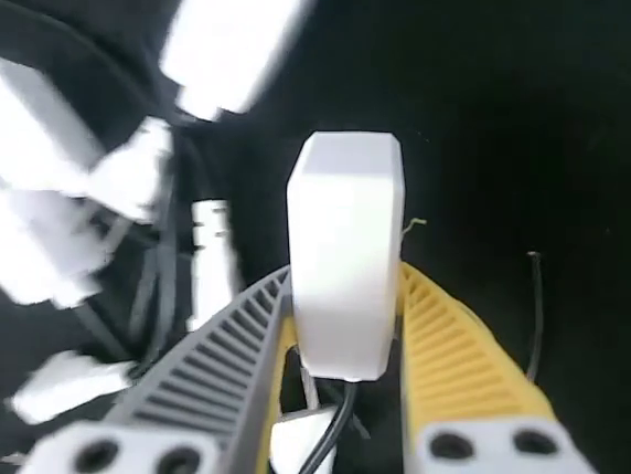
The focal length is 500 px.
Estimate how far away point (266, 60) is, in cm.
15.6
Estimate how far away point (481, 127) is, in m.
0.156
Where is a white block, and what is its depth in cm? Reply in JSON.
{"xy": [344, 221], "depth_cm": 10.3}
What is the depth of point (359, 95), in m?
0.167
